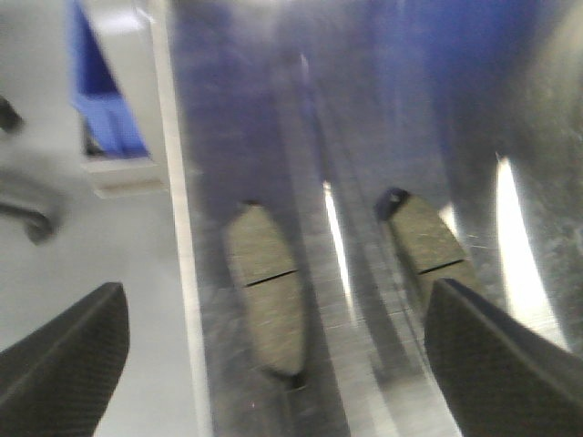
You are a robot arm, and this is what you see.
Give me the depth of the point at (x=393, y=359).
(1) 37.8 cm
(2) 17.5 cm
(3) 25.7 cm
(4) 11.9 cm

3

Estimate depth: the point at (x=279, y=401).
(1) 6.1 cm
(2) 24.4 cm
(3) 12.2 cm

2

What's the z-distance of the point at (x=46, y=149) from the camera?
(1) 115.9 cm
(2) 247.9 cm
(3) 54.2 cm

1

